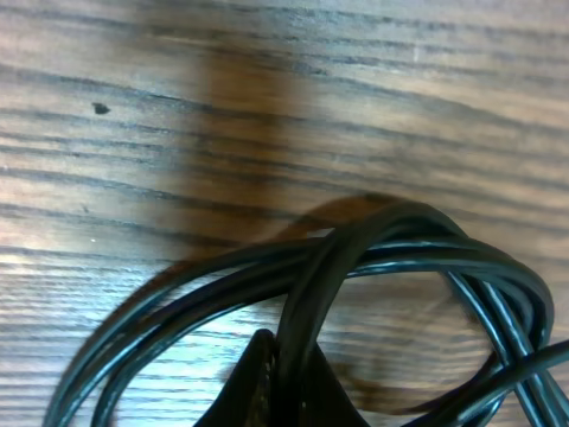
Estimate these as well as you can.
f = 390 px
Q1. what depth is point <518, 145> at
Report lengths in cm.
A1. Around 9.9 cm.

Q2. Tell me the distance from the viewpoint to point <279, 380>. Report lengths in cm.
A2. Around 7.9 cm.

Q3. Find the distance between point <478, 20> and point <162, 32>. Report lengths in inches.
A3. Around 2.8 in.

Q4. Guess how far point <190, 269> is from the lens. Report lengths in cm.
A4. Around 9.9 cm.

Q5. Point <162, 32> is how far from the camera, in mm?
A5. Around 81 mm.

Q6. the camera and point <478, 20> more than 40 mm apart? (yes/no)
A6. Yes.

